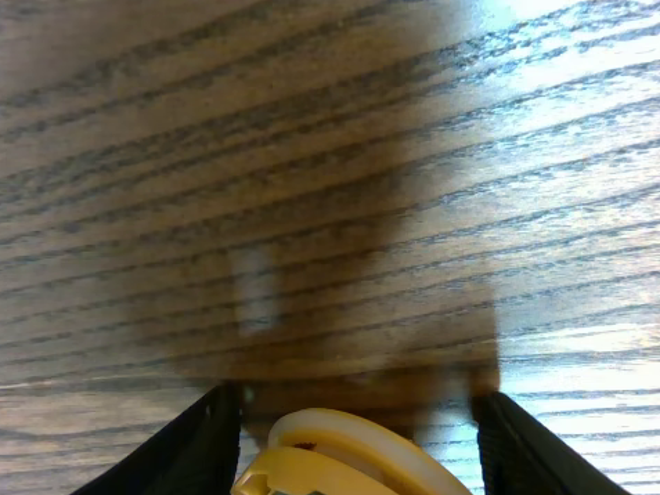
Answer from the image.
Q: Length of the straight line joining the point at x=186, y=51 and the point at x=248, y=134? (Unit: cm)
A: Just about 1.5 cm.
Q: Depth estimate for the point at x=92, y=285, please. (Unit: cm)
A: Roughly 8.8 cm from the viewpoint.
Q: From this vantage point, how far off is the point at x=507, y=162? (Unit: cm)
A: Around 7.3 cm.
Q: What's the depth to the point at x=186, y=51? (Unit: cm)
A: It's roughly 7.0 cm from the lens.
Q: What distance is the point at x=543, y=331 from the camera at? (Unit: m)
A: Estimated at 0.086 m.
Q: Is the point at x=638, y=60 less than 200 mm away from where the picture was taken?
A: Yes.
